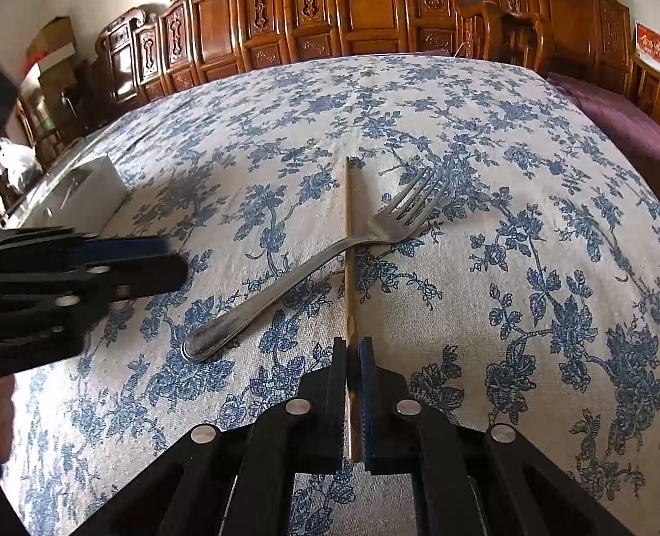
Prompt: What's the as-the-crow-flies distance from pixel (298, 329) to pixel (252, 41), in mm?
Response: Approximately 1380 millimeters.

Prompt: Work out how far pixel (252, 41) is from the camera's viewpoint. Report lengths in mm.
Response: It's 1019 millimeters away.

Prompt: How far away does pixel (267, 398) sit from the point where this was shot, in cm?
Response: Approximately 12.3 centimeters.

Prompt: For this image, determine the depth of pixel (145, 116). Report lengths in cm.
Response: Roughly 55.7 centimeters.

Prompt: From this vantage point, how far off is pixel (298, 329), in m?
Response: About 0.143 meters.

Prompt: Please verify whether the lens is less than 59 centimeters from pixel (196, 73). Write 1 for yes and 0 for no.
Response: 0

